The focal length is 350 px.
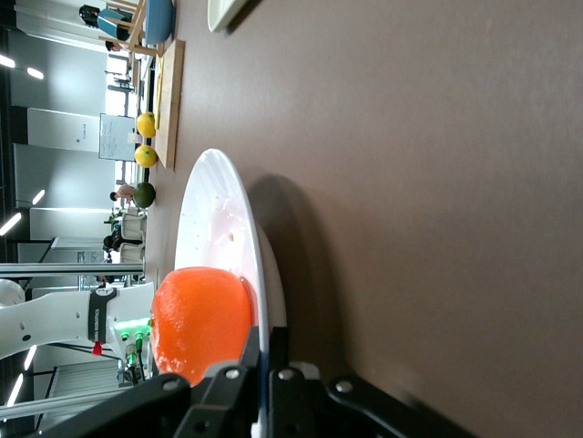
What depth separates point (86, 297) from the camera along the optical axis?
2.621 feet

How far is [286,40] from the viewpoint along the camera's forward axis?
0.713 feet

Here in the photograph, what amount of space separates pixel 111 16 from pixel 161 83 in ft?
1.252

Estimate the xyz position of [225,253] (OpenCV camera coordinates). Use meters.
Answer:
(-0.053, 0.025, 0.273)

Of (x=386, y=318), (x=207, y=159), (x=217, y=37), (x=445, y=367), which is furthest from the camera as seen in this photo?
(x=217, y=37)

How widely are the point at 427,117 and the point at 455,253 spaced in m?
0.044

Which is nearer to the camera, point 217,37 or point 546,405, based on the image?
point 546,405

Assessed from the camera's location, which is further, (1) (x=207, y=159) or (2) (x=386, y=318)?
(1) (x=207, y=159)

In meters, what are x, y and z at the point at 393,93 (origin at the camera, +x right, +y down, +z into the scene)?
(0.036, -0.046, 0.126)

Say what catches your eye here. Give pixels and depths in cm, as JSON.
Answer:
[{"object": "orange", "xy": [200, 319], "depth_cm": 19.7}]

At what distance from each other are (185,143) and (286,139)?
411 millimetres

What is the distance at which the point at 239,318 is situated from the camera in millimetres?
205

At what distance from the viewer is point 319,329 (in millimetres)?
164

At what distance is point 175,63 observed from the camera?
654 mm

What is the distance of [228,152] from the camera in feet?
1.083

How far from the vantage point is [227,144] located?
33.2 centimetres

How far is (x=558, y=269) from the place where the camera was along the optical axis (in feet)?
0.248

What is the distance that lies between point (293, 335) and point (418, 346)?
90 millimetres
